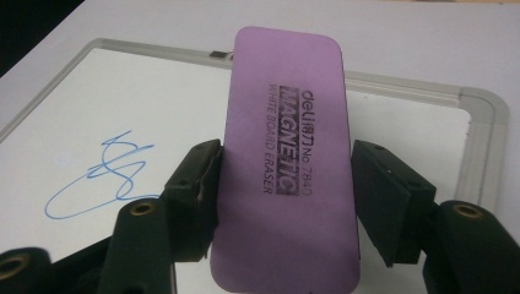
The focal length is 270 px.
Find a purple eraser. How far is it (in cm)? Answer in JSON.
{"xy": [286, 248], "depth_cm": 8.3}
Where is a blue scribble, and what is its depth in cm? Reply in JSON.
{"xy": [126, 170], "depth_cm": 22.4}
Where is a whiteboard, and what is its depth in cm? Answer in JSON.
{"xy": [130, 107], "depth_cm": 26.7}
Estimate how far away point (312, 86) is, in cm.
10.3
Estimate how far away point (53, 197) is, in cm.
23.4
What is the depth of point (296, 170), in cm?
9.1
